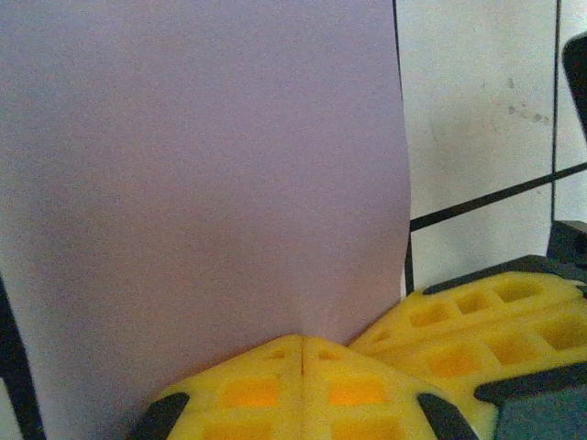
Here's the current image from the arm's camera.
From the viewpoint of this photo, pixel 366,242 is 4 inches away.
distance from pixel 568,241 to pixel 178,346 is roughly 5 inches
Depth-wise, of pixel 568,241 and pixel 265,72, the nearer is pixel 265,72.
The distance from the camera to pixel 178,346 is 3 inches.
